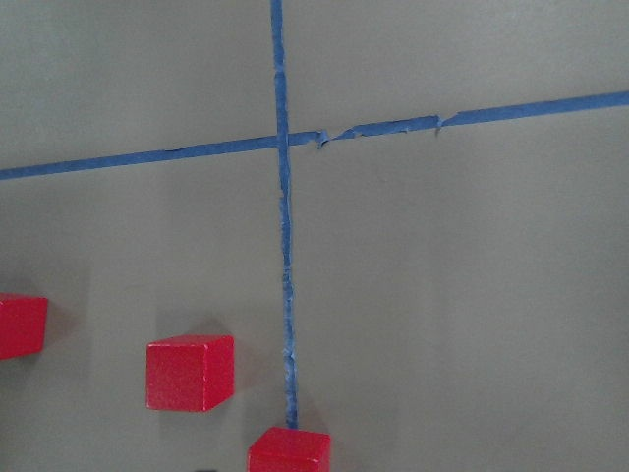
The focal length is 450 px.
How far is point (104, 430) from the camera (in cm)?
39.5
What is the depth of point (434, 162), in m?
0.346
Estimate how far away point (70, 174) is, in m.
0.424
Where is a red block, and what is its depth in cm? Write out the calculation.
Position in the image: (189, 368)
Edges: (146, 373), (233, 373)
Size in the image = 233 - 146 = 87 px
True size ≈ 6.5 cm
Distance = focal length · true size / size in the image = 450 · 6.5 / 87 = 33.6 cm
